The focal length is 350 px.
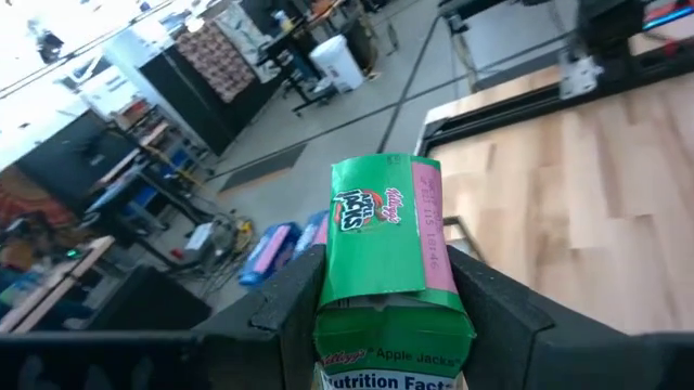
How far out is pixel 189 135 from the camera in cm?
528.7

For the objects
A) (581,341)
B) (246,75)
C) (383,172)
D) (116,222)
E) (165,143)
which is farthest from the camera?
(246,75)

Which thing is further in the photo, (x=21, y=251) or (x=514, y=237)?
(x=21, y=251)

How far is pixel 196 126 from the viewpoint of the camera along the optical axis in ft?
17.100

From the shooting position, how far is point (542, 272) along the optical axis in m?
0.453

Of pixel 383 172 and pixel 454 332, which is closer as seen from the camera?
pixel 454 332

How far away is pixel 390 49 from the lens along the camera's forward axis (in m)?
4.549

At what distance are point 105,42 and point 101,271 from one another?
3.362 meters

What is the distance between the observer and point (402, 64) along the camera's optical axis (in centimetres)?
404.3

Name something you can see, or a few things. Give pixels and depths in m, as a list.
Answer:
- green box (386, 244): 0.088 m

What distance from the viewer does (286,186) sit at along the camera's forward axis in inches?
134.32

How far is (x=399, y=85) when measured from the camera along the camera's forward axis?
365.2 cm

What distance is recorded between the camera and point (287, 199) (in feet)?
10.451

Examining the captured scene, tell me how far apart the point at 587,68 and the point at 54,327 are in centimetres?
308.3

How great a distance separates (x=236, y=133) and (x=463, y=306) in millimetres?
5935

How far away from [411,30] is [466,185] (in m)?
4.729

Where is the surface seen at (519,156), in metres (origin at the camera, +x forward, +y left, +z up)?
(0.630, -0.306, 0.076)

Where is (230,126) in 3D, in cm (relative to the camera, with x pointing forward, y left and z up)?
(554.4, 189.0, 114.3)
